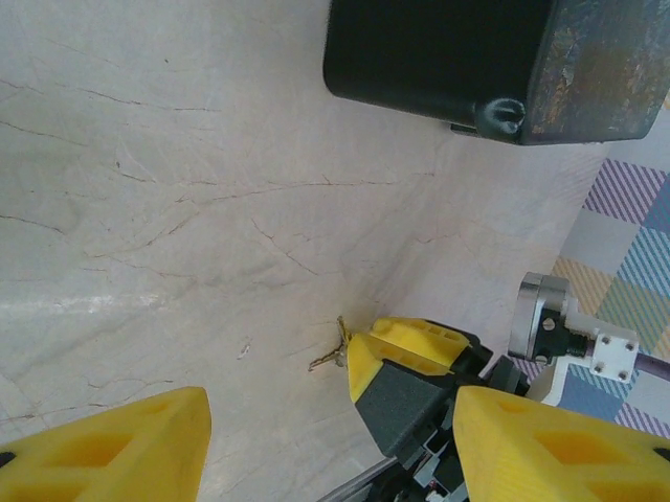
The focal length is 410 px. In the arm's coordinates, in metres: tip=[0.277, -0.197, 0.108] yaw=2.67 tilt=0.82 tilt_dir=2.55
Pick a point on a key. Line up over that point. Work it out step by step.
Key: pixel (333, 352)
Going straight down, the gripper lands at: (145, 262)
Gap right in the picture ≈ 0.098 m
Gap up in the picture ≈ -0.115 m
Picture right, in the arm's axes = (cos(yaw), sin(yaw)) = (cos(2.67), sin(2.67)) = (-0.891, 0.454)
Picture up, in the arm's axes = (-sin(yaw), cos(yaw)) = (-0.454, -0.891)
Move = gap right · picture right + gap up · picture up = 0.098 · (-0.891, 0.454) + (-0.115) · (-0.454, -0.891) = (-0.035, 0.147) m
New position = tip + move = (0.277, -0.197) + (-0.035, 0.147) = (0.242, -0.050) m
Length of the move = √((-0.035)² + 0.147²) = 0.151 m
Already lined up (within 0.02 m)? 0.151 ≥ 0.02, so no
